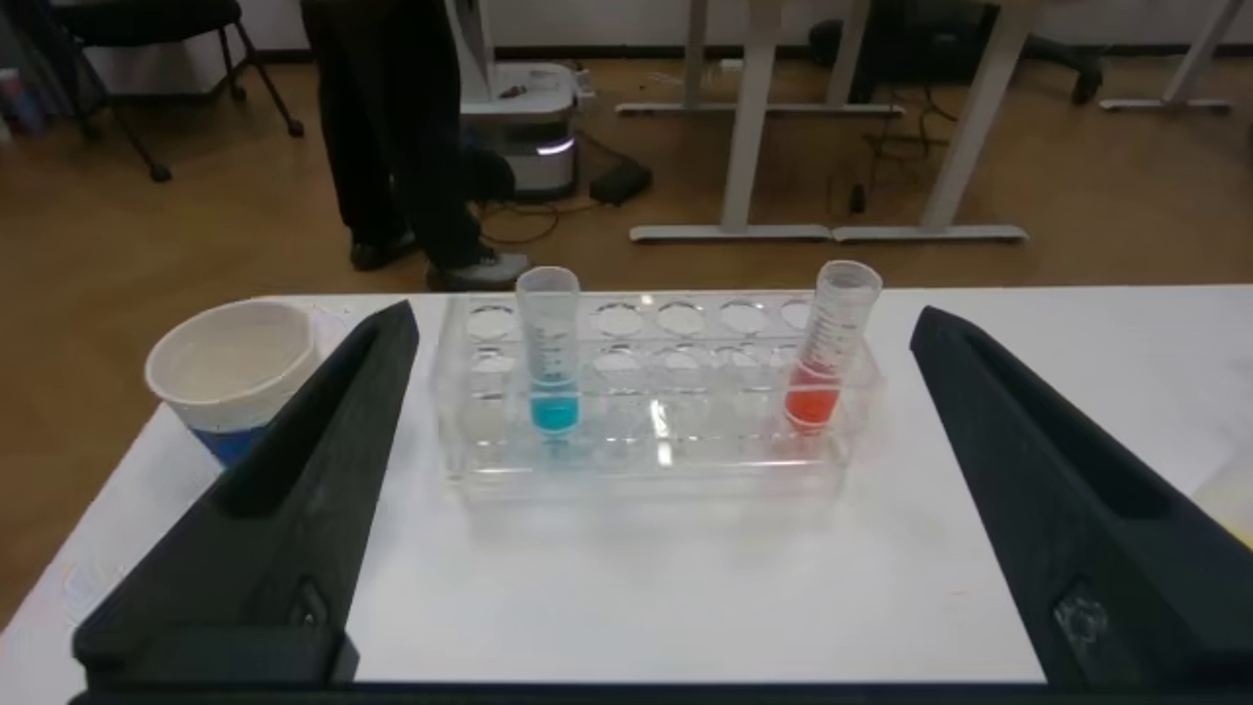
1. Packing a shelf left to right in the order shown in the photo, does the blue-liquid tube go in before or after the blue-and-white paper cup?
after
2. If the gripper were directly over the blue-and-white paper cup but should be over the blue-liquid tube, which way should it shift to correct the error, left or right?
right
